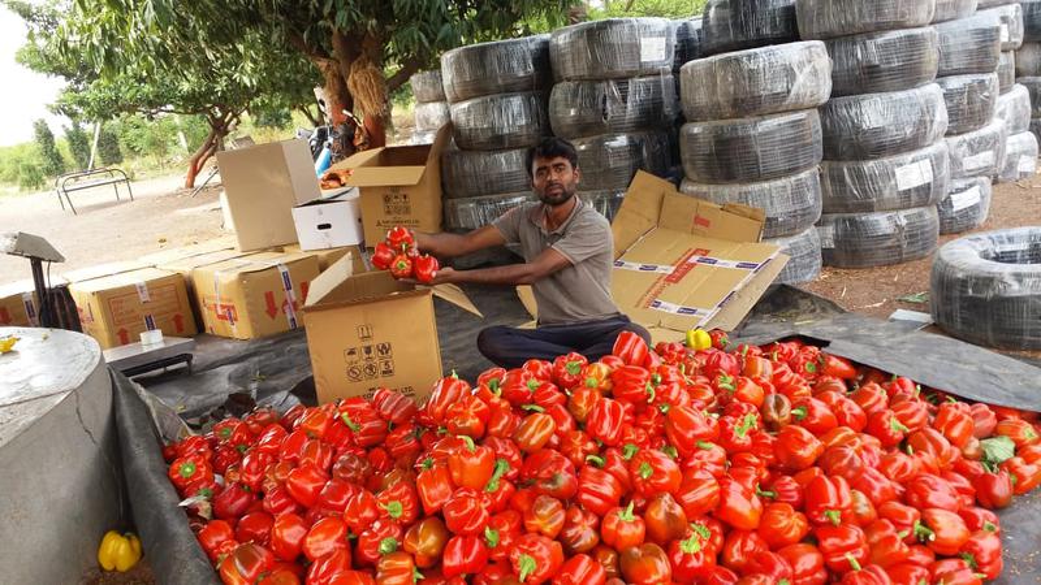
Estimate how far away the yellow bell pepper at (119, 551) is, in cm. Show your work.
Edges: (97, 552), (142, 552)
Physical size: about 14.3 cm
Size in pixels = 142 - 97 = 45 px
Focal length: about 720 px
Depth = focal length * physical size / size in pixels = 720 * 14.3 / 45 = 228.8 cm
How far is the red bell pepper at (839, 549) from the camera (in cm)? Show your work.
Edges: (825, 525), (843, 573)
Physical size: about 13.1 cm
Size in pixels = sqrt((843 - 825)^2 + (573 - 525)^2) = 51 px
Depth = focal length * physical size / size in pixels = 720 * 13.1 / 51 = 184.9 cm
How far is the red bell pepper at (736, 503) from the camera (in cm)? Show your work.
Edges: (735, 479), (735, 528)
Physical size: about 13.2 cm
Size in pixels = 528 - 479 = 49 px
Depth = focal length * physical size / size in pixels = 720 * 13.2 / 49 = 194.0 cm
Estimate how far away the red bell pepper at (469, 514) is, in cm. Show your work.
Edges: (441, 511), (490, 511)
Physical size: about 12.5 cm
Size in pixels = 490 - 441 = 49 px
Depth = focal length * physical size / size in pixels = 720 * 12.5 / 49 = 183.7 cm
